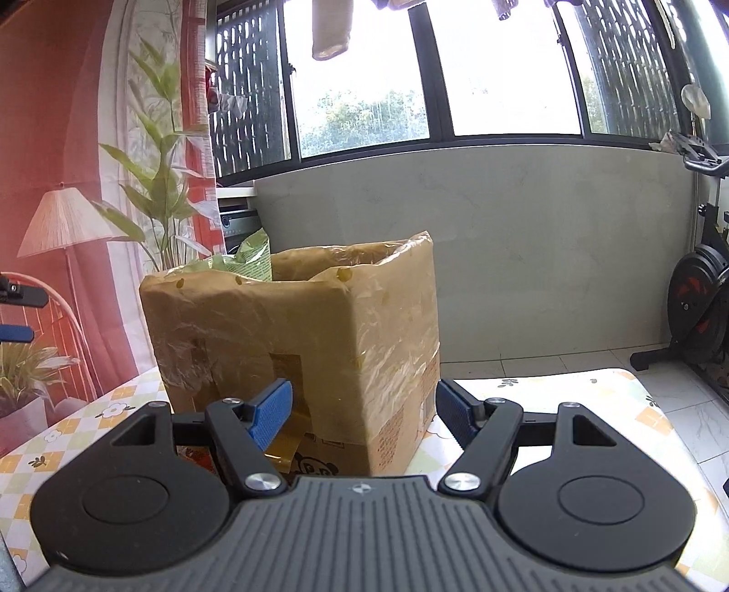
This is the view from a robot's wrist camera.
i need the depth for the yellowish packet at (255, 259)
roughly 38.8 centimeters
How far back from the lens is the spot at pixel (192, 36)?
roughly 71.1 centimeters
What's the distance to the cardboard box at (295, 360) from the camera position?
roughly 24.1 centimeters
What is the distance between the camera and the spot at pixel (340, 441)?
roughly 24.7 centimeters
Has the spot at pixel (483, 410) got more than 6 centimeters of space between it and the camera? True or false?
true
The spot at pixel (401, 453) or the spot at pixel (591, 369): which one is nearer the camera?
the spot at pixel (401, 453)
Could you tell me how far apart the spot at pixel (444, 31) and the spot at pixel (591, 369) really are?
roughly 176.7 centimeters
